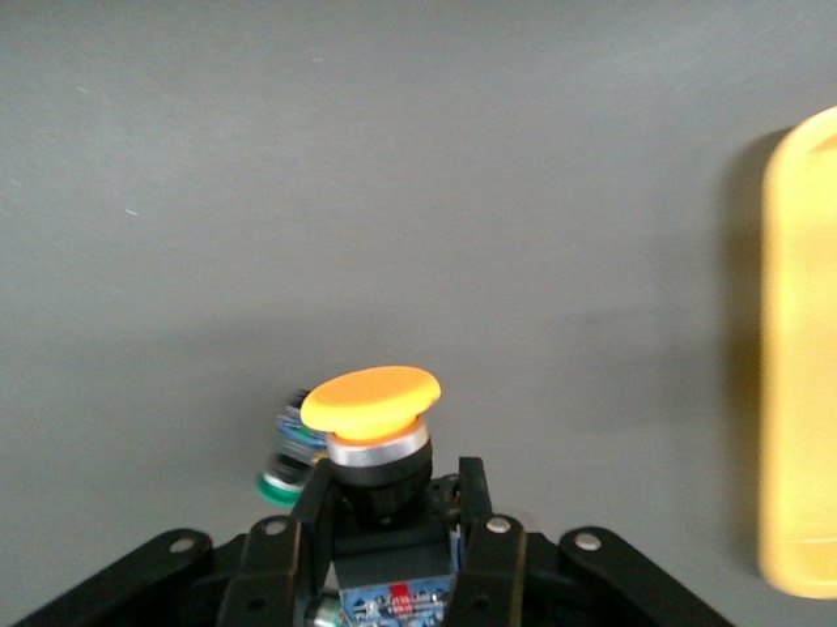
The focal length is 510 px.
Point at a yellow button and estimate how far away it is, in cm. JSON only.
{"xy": [361, 405], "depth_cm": 13.4}
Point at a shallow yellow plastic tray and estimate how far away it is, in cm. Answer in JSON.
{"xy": [798, 508], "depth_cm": 36.5}
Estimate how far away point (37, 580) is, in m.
0.446
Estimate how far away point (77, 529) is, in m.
0.428
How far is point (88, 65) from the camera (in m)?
0.327
